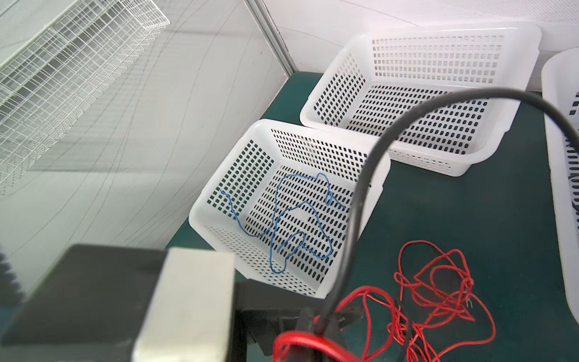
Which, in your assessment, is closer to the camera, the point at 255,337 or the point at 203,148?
the point at 255,337

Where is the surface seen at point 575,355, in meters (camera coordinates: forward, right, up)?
(0.221, 0.314, -0.181)

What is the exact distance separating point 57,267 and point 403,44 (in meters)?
0.58

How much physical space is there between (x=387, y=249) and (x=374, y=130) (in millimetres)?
248

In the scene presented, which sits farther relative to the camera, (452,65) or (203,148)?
(203,148)

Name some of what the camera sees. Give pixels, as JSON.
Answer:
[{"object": "black cable", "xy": [366, 168]}, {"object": "blue cable", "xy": [276, 208]}]

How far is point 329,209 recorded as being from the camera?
46.7 cm

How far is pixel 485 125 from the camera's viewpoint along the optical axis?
375 mm

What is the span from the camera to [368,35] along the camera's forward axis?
0.52 meters

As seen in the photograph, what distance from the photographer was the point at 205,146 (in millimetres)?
712

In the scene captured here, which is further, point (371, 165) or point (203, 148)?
point (203, 148)

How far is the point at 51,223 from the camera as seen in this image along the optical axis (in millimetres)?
548

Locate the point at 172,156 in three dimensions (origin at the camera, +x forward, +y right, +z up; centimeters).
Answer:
(66.3, -29.8, 5.8)

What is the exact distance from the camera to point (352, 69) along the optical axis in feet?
1.82

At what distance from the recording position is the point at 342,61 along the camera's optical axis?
1.745 feet

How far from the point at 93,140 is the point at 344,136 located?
1.714ft

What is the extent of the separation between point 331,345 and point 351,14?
2.027 feet

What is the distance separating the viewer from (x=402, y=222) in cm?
38.7
